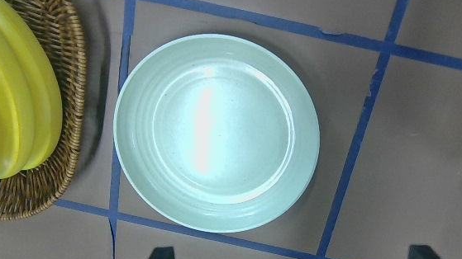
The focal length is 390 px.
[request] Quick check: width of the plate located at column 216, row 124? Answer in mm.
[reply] ~196 mm.
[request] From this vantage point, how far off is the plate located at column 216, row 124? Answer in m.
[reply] ~0.385 m.
